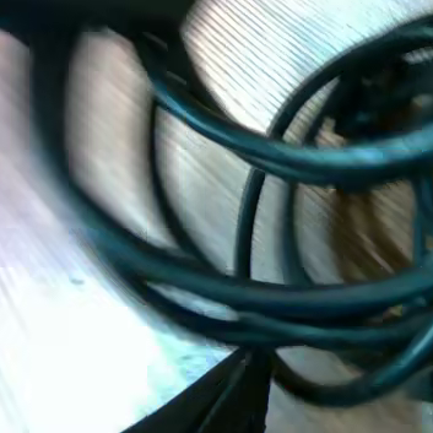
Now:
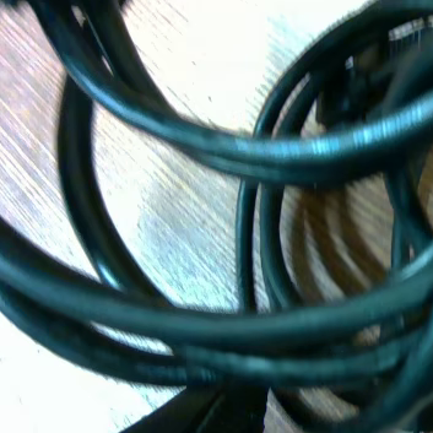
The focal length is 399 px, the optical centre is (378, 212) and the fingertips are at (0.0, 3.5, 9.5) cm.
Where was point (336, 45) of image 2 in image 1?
[356, 66]
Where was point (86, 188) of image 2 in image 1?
[154, 185]
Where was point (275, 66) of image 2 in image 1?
[297, 73]
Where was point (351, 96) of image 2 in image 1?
[366, 110]
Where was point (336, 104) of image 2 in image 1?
[351, 116]
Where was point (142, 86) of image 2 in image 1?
[209, 102]
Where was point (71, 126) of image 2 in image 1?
[145, 135]
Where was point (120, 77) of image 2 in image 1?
[192, 95]
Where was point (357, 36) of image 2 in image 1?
[376, 59]
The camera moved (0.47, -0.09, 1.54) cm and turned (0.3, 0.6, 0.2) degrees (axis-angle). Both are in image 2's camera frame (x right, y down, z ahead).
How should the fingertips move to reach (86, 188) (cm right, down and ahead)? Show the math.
In image 1: (154, 185)
Lens distortion: small
Without the rotation = (154, 185) rotated by (-0.3, -0.6, -0.2) degrees = (148, 188)
Shift in x = 148 - 86 = 62 px
Pixels from centre = 148 - 378 = -230 px
Depth = (focal length * move right - pixels from centre * move ahead) / shift = (399 * 0.47 - (-230) * 1.54) / 62 = (187.53 - (-354.2)) / 62 = 541.73 / 62 = 8.7 cm
Right of the camera = (x - centre x) * depth / focal length = (86 - 378) * 8.7 / 399 = -6.4 cm
Down from the camera = (y - centre y) * depth / focal length = (188 - 212) * 8.7 / 399 = -0.5 cm
Offset = (right, down, depth) - fingertips = (-6.4, -0.5, 8.7) - (0.0, 3.5, 9.5) = (-6.4, -4.0, -0.8) cm
Would closing now pinch that exact spot? no
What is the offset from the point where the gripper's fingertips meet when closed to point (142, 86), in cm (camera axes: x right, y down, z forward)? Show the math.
In image 1: (209, 102)
Lens distortion: small
Without the rotation = (209, 102) rotated by (-0.3, -0.6, -0.2) degrees = (204, 104)
Shift in x = 204 - 142 = 62 px
Pixels from centre = 204 - 378 = -174 px
Depth = (focal length * move right - pixels from centre * move ahead) / shift = (399 * 0.47 - (-174) * 1.54) / 62 = (187.53 - (-267.96)) / 62 = 455.49 / 62 = 7.3 cm
Right of the camera = (x - centre x) * depth / focal length = (142 - 378) * 7.3 / 399 = -4.3 cm
Down from the camera = (y - centre y) * depth / focal length = (86 - 212) * 7.3 / 399 = -2.3 cm
Offset = (right, down, depth) - fingertips = (-4.3, -2.3, 7.3) - (0.0, 3.5, 9.5) = (-4.3, -5.8, -2.2) cm
Would closing now pinch that exact spot? no
